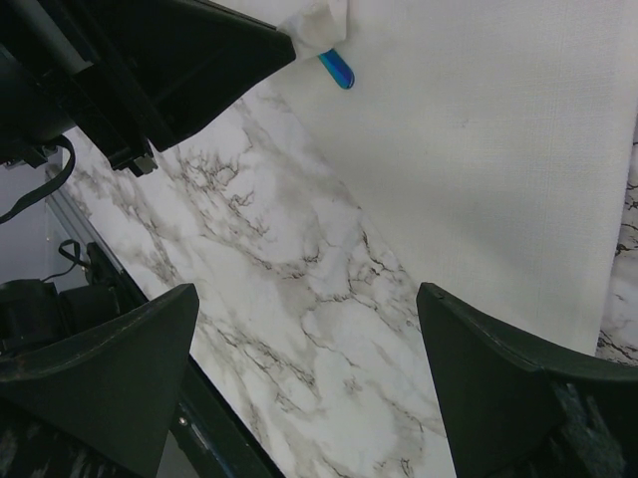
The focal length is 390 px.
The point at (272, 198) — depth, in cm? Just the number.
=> 29.6
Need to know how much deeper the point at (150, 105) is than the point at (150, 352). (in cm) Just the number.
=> 5.8
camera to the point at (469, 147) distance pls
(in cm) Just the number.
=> 19.3
